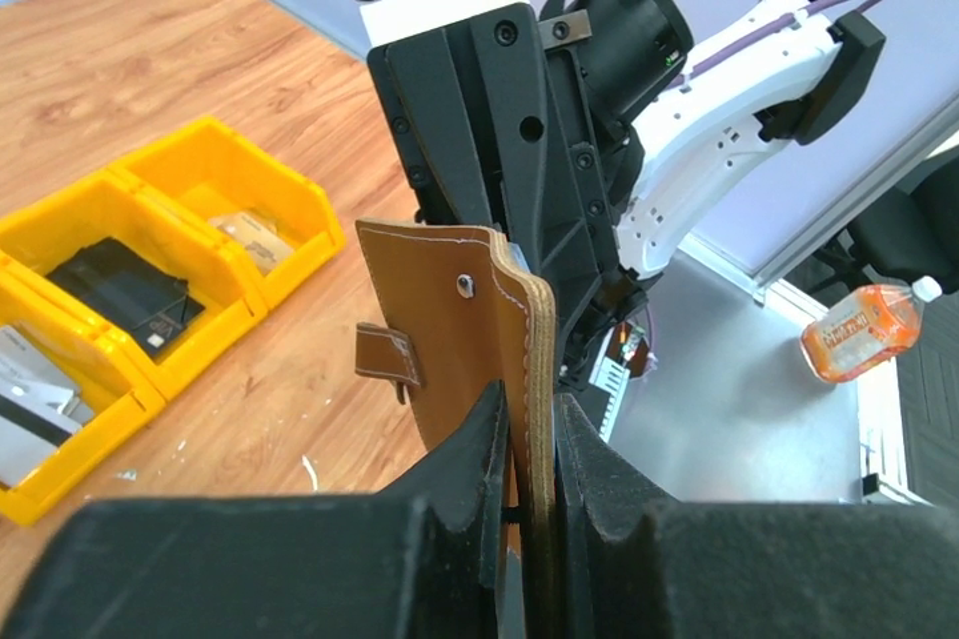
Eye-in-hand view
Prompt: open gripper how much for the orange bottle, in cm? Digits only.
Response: 10.5

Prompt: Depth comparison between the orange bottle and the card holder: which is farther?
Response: orange bottle

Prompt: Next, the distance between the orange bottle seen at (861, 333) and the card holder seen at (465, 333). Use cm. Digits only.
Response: 81.1

